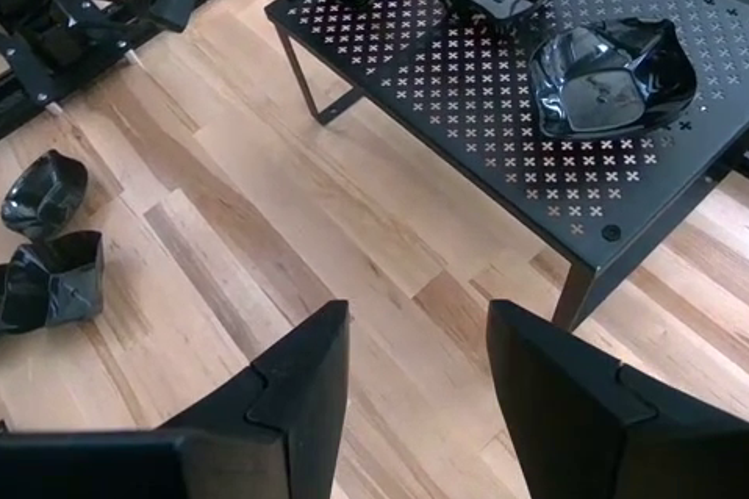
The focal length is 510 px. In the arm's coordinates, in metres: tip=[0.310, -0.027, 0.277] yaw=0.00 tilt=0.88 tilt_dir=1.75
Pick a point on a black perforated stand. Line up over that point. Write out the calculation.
Black perforated stand: pixel (602, 194)
Going straight down, the gripper lands at: (480, 448)
Gap right in the image ≈ 0.085 m
Gap up in the image ≈ 0.119 m
Image right, in the arm's axes = (cos(yaw), sin(yaw)) = (cos(0.00), sin(0.00)) = (1.000, 0.000)
Image up, in the arm's axes = (-sin(yaw), cos(yaw)) = (0.000, 1.000)
Move = gap right * image right + gap up * image up = 0.085 * (1.000, 0.000) + 0.119 * (0.000, 1.000) = (0.085, 0.119) m
Target = tip + move = (0.310, -0.027) + (0.085, 0.119) = (0.395, 0.092) m
Length of the move = sqrt(0.085^2 + 0.119^2) = 0.146 m
Lined up already (within 0.02 m)? 0.146 >= 0.02, so no
